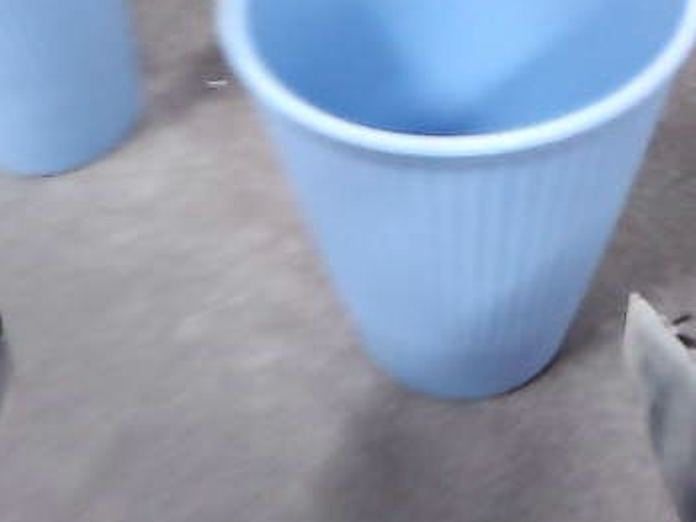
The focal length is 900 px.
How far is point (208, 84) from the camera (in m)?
0.306
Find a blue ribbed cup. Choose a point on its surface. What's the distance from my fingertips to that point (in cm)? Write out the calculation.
Where the fingertips would meet: at (328, 339), depth ≈ 13.4 cm
Blue ribbed cup: at (461, 28), depth ≈ 20.9 cm
Forward = object depth - fingertip depth = 20.9 - 13.4 = 7.5 cm
Right of the fingertips ≈ 3.1 cm
Down from the fingertips ≈ -5.8 cm
Distance = sqrt(forward^2 + right^2 + down^2) = sqrt(7.5^2 + 3.1^2 + (-5.8)^2) = 10.0 cm
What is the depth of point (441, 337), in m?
0.194
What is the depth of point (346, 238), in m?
0.174
